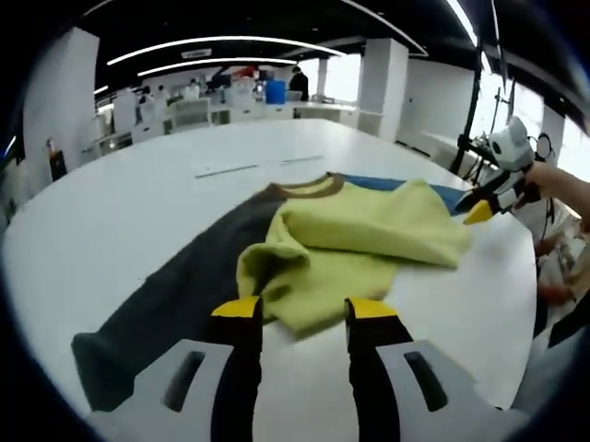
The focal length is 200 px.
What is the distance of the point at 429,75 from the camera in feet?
9.681

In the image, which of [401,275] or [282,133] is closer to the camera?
[401,275]

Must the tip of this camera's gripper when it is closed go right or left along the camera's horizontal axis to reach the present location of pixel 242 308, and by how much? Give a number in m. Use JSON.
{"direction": "left", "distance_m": 0.029}

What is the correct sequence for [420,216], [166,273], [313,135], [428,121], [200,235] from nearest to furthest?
[166,273]
[200,235]
[420,216]
[313,135]
[428,121]

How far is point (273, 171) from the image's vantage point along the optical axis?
372 millimetres

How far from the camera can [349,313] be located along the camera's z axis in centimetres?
9.4

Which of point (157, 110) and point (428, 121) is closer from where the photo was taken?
point (157, 110)

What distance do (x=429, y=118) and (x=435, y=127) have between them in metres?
0.272

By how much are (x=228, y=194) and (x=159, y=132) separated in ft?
6.859

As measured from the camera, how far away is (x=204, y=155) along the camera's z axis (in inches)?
17.35

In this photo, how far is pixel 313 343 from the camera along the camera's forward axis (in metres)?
0.124

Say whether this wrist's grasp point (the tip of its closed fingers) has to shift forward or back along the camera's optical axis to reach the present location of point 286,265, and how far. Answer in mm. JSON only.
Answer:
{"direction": "forward", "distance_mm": 25}

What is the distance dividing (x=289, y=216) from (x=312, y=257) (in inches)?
1.84

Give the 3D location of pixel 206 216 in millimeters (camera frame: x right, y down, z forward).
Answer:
(-129, -1, 241)

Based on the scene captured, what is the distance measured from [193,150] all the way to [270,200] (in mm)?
380

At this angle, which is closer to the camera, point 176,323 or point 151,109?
point 176,323

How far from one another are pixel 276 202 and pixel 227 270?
129 millimetres

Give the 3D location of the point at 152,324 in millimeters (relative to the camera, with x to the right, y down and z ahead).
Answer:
(-126, 90, 108)

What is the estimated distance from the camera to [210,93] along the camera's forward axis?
4.293 meters

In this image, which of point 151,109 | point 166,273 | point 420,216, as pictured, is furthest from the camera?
point 151,109

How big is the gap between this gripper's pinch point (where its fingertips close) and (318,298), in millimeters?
35

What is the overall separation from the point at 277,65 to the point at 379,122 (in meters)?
4.178

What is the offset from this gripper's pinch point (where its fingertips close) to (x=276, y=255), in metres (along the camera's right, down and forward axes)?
(-0.018, -0.022, 0.020)

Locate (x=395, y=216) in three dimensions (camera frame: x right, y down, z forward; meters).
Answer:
(0.135, -0.001, 0.265)

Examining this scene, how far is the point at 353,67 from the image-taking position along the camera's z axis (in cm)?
399.3

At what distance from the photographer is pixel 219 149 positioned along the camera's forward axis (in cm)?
48.0

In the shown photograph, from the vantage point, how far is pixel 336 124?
3.035 ft
